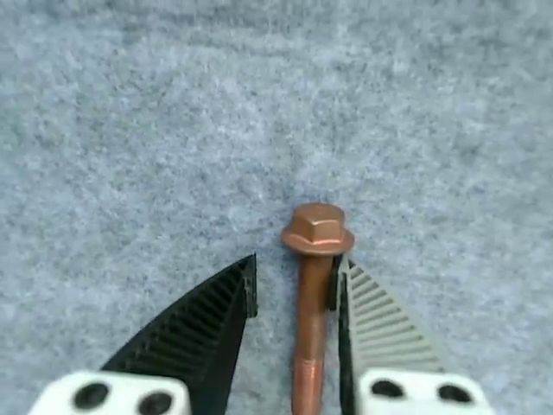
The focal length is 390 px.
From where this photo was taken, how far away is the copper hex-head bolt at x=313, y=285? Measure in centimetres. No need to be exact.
~13 cm
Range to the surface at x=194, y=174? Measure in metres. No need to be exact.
~0.12 m
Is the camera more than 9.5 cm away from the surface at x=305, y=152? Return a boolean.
true
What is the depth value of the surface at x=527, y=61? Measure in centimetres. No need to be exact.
~11 cm
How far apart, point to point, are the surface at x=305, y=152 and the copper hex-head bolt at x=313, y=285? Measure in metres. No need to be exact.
~0.04 m
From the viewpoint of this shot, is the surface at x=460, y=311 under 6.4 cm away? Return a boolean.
false
